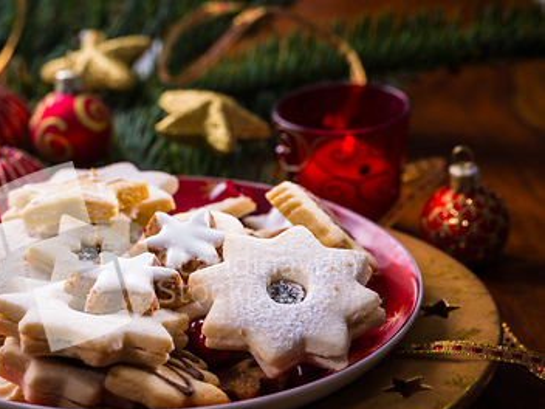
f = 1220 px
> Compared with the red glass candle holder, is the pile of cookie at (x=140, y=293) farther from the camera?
No.
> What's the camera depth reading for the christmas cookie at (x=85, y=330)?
The christmas cookie at (x=85, y=330) sits about 503 mm away.
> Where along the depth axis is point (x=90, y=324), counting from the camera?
I'd estimate 506 mm.
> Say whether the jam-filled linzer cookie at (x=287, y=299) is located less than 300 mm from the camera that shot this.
No.
